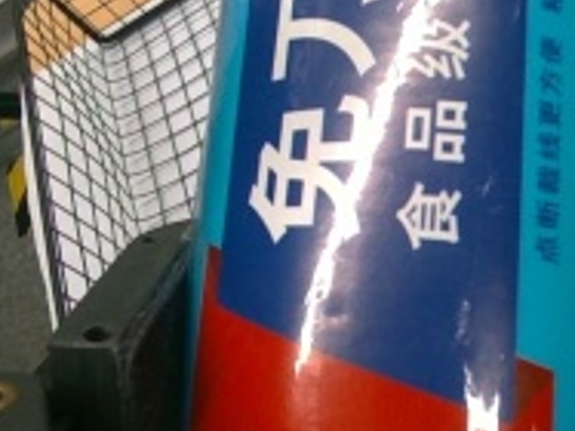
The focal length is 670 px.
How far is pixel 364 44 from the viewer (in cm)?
7.4

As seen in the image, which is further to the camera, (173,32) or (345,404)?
(173,32)

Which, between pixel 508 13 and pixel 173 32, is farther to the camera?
pixel 173 32

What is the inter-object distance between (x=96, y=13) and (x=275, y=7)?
0.338m

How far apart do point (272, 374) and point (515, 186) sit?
32mm

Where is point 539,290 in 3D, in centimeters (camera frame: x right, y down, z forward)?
(2.6, 0.8, 6.6)

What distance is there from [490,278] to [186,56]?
29.6 centimetres

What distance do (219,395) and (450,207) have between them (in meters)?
0.032

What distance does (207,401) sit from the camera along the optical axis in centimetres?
7.5

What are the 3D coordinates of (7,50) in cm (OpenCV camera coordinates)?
(-57.4, -33.9, 142.7)

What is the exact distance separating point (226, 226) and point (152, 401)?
22 millimetres

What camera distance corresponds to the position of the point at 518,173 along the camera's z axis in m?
0.068

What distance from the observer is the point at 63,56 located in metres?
0.372

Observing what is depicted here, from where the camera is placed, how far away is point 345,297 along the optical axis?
0.068 m

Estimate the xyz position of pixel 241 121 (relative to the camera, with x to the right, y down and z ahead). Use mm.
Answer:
(-5, -11, 79)

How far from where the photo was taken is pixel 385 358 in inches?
2.59

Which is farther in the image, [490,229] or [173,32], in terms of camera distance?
[173,32]

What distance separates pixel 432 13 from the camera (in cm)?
7.3

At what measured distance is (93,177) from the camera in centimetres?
28.0

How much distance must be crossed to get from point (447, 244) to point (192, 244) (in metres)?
0.034

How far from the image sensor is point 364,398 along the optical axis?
65 mm
